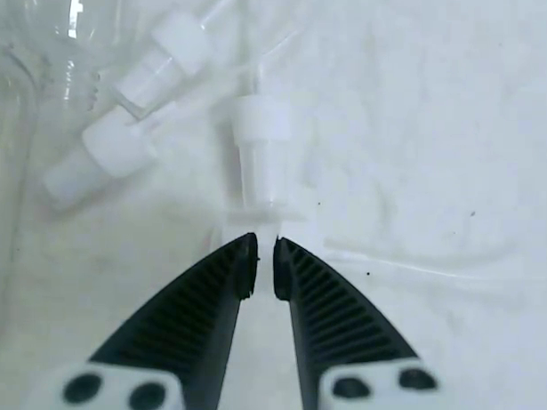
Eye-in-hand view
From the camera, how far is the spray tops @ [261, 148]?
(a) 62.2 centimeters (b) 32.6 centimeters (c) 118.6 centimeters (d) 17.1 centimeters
(d) 17.1 centimeters
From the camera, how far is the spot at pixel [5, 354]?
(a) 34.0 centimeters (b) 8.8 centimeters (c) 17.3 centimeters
(c) 17.3 centimeters
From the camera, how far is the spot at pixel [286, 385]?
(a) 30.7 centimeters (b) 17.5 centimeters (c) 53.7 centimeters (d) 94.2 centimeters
(b) 17.5 centimeters
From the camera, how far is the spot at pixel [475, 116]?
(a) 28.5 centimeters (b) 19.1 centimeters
(b) 19.1 centimeters
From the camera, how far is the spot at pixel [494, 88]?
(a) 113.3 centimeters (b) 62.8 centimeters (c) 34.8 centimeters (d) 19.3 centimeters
(d) 19.3 centimeters
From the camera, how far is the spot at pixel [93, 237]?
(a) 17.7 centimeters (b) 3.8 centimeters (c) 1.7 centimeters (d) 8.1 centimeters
(a) 17.7 centimeters
